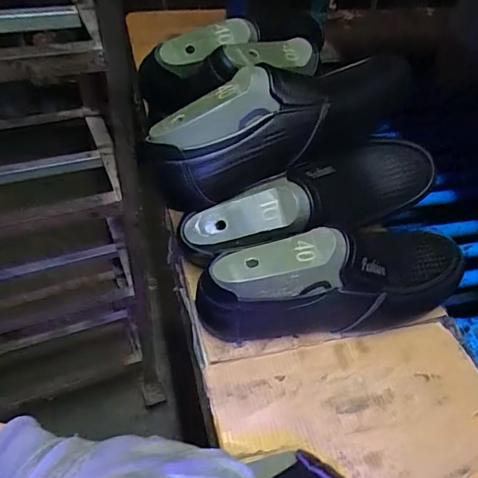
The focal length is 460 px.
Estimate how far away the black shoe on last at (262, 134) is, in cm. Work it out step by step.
Edge pixels: (153, 175), (405, 61)
Real size: about 25.7 cm
Size in the image = sqrt((405 - 153)^2 + (175 - 61)^2) = 277 px
Depth = focal length * real size / size in the image = 460 * 25.7 / 277 = 42.7 cm
